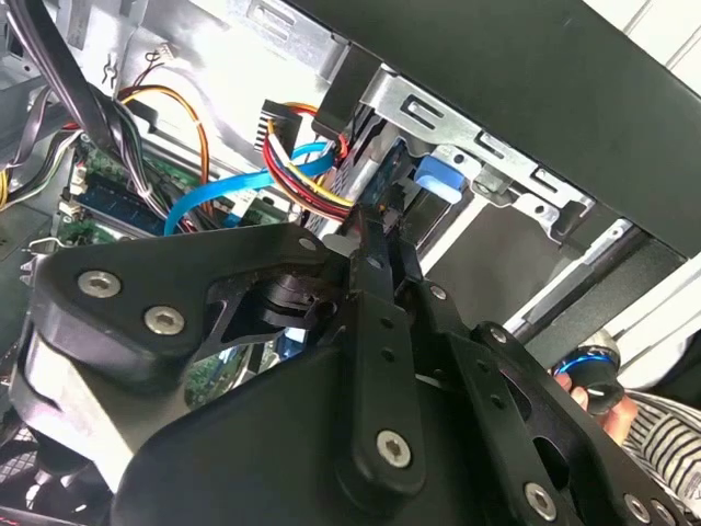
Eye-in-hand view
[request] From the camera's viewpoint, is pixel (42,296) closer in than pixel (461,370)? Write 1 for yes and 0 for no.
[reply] 1
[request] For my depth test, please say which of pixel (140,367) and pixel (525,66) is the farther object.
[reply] pixel (525,66)
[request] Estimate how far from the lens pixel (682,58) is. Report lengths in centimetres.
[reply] 27.5
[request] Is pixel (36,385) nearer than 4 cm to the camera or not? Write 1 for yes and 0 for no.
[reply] 0
